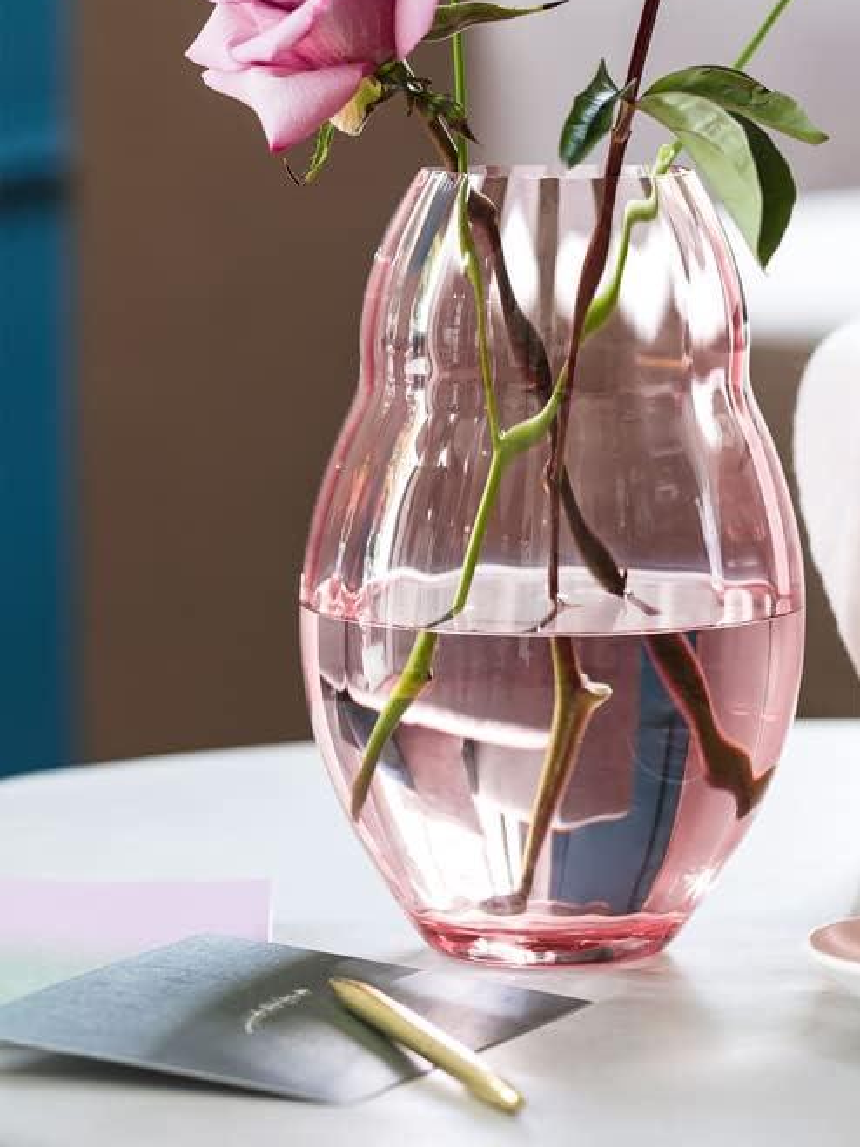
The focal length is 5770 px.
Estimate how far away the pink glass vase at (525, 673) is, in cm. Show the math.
Opposite edges: (550, 172), (550, 964)
Actual span parallel to the image plane ≈ 24.8 cm
Span in the image = 964 - 172 = 792 px
Distance from the camera = focal length × actual span / span in the image = 5770 × 24.8 / 792 = 180.7 cm
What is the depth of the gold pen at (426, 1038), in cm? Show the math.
Opposite edges: (332, 981), (522, 1107)
Actual span parallel to the image plane ≈ 6.8 cm
Span in the image = √((522 - 332)² + (1107 - 981)²) = 228 px
Distance from the camera = focal length × actual span / span in the image = 5770 × 6.8 / 228 = 172.1 cm
